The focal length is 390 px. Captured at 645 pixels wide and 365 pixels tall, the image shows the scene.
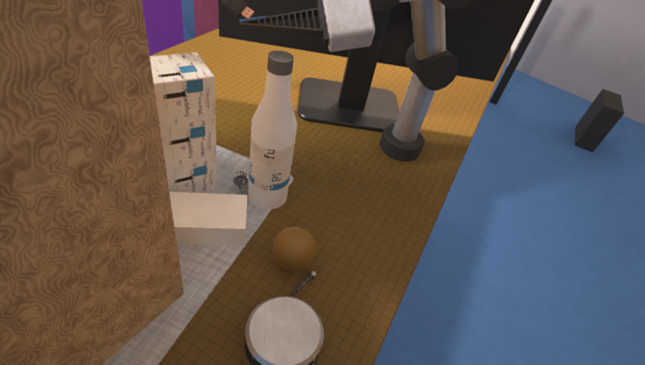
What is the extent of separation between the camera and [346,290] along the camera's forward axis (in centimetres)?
50.7

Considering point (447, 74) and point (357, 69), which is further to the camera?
point (357, 69)

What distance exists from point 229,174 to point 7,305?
38.0 centimetres

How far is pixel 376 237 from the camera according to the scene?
0.582m

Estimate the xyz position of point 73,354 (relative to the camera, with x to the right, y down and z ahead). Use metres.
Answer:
(-0.224, 0.155, 0.350)

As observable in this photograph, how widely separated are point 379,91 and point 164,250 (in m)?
0.646

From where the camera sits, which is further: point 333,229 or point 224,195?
point 333,229

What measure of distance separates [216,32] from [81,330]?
84.5cm

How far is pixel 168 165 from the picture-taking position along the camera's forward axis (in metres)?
0.507

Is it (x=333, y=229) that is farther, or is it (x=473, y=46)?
(x=473, y=46)

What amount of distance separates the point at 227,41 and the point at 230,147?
16.86 inches

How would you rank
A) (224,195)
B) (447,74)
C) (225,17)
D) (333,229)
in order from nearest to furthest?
1. (224,195)
2. (333,229)
3. (447,74)
4. (225,17)

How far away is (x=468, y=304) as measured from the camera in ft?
5.026

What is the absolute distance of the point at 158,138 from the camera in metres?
0.308

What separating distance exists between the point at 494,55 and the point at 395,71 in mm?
294

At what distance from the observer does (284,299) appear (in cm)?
44.4

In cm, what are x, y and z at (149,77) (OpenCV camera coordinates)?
(-12.1, -7.3, 27.2)

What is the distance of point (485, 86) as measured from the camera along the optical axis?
3.391ft

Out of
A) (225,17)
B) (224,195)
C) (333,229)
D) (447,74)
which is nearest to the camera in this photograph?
(224,195)

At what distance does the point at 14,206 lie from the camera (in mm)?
236

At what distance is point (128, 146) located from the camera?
0.939 ft

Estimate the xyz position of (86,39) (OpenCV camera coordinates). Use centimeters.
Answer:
(-13.6, -8.2, 22.3)

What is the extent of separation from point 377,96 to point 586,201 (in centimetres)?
187.2
